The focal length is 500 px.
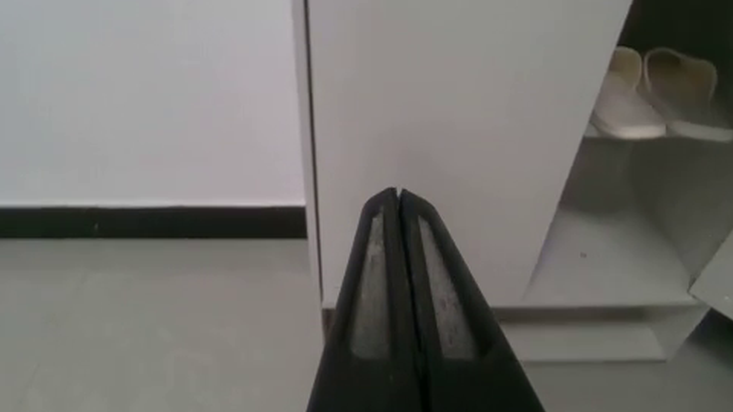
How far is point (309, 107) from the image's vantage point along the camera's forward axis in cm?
38.9

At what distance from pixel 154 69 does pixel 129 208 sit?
24.5 cm

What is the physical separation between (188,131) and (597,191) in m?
0.599

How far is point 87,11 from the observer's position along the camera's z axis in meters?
0.606

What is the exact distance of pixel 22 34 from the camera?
0.620 m

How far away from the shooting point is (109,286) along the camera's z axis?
0.750 metres

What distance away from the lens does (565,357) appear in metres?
0.677

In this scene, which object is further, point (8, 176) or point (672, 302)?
point (8, 176)

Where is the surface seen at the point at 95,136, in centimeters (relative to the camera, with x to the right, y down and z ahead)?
(-38.7, -9.9, 71.3)

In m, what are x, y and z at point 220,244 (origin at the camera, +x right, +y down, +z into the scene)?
(-0.240, 0.064, 0.820)

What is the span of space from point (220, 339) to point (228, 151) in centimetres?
26.9

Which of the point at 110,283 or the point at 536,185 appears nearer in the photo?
the point at 536,185

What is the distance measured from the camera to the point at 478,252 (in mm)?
515

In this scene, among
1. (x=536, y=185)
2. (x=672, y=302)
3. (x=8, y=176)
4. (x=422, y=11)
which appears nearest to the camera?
(x=422, y=11)

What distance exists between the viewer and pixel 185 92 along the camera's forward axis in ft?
2.220

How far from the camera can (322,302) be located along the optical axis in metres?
0.553

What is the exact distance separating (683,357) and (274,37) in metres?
0.705

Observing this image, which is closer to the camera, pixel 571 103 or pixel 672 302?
pixel 571 103

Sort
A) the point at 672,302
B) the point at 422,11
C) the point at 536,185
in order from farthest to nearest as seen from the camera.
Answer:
1. the point at 672,302
2. the point at 536,185
3. the point at 422,11

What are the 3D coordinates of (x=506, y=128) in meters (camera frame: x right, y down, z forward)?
(0.114, -0.063, 0.420)

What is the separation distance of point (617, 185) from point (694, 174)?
137 mm

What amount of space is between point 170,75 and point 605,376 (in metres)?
0.704

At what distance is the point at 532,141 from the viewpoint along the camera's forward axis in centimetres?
42.9
